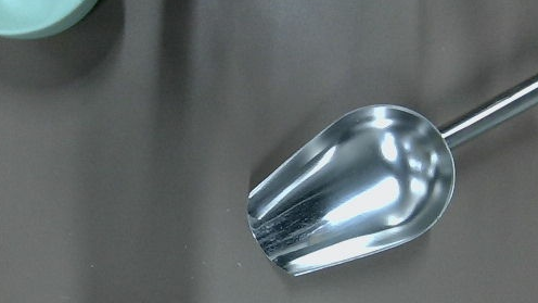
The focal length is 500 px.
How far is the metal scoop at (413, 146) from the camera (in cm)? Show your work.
True size ≈ 8.0 cm
Edges: (400, 106), (438, 219)
Apparent size = √((438 - 400)² + (219 - 106)²) = 119 px
Depth = focal length · true size / apparent size = 500 · 8.0 / 119 = 33.6 cm
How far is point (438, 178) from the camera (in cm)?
34.3
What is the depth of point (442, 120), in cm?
37.8
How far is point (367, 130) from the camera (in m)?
0.352
